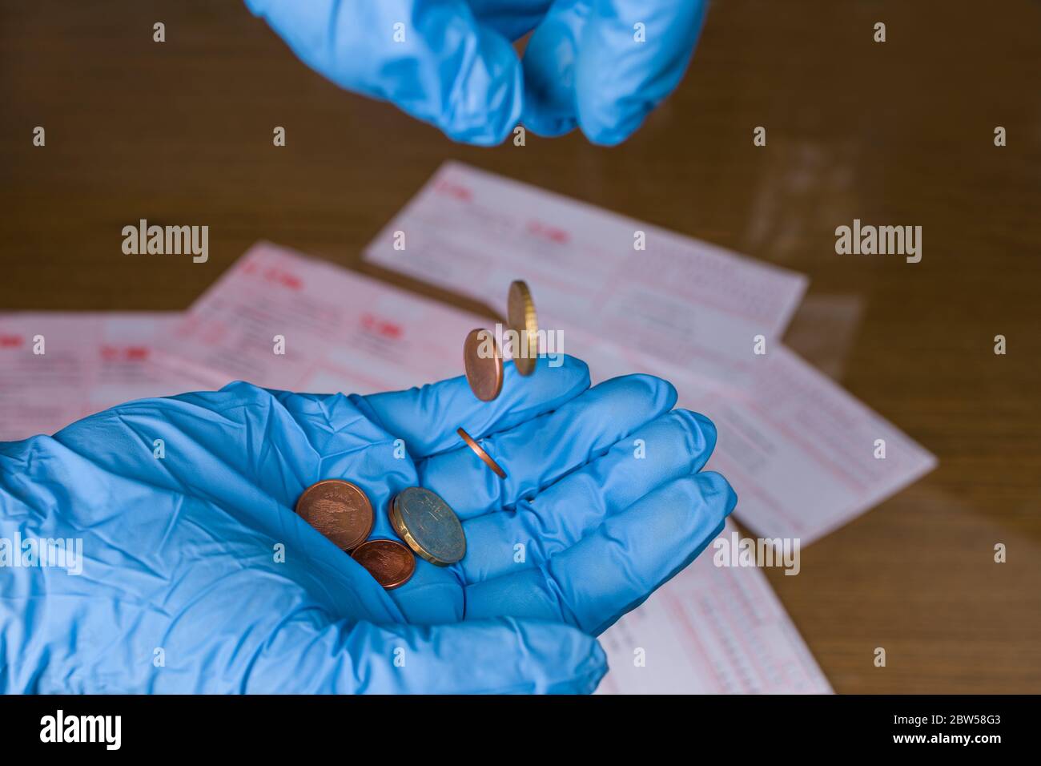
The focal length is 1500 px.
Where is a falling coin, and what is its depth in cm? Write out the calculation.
Pixel: (523, 326)
Edges: (517, 280), (528, 374)
Size in pixels = sqrt((528 - 517)^2 + (374 - 280)^2) = 95 px
Actual size: about 2.4 cm
Depth = focal length * actual size / size in pixels = 1500 * 2.4 / 95 = 37.9 cm
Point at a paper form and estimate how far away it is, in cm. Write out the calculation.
Pixel: (590, 269)
Edges: (396, 215), (787, 322)
Size in pixels = sqrt((787 - 396)^2 + (322 - 215)^2) = 405 px
Actual size: about 14.2 cm
Depth = focal length * actual size / size in pixels = 1500 * 14.2 / 405 = 52.6 cm
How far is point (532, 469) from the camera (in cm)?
40.5
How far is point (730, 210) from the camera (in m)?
0.55
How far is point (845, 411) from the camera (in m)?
0.48
